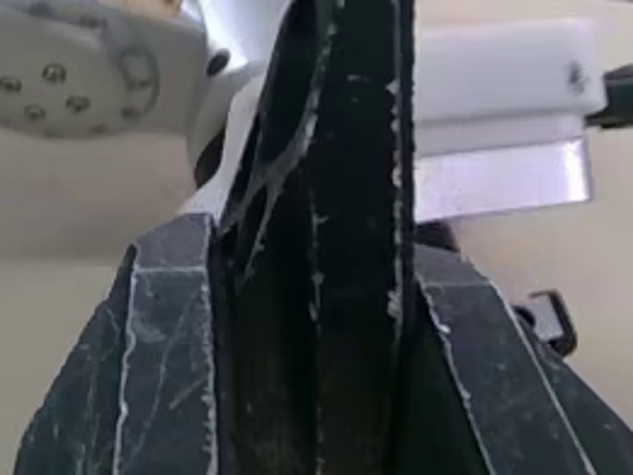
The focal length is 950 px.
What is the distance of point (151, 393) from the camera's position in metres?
0.066

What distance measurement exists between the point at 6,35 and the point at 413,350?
0.168 metres

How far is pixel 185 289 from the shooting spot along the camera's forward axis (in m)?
0.077

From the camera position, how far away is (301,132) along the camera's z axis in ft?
0.236

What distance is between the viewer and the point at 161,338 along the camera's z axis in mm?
71

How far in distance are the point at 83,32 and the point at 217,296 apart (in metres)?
0.156

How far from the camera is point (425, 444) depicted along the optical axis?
0.240 ft

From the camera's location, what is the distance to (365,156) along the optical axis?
71 millimetres

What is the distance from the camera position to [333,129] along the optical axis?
70mm

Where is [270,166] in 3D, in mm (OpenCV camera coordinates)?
(-4, -6, 78)

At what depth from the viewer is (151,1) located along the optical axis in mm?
221

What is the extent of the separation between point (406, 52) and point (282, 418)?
0.104ft

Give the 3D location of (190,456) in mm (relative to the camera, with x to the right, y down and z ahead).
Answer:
(-8, 14, 62)

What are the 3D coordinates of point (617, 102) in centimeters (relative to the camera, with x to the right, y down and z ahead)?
(5.6, -2.5, 18.2)

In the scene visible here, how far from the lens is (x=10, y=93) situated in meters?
0.226
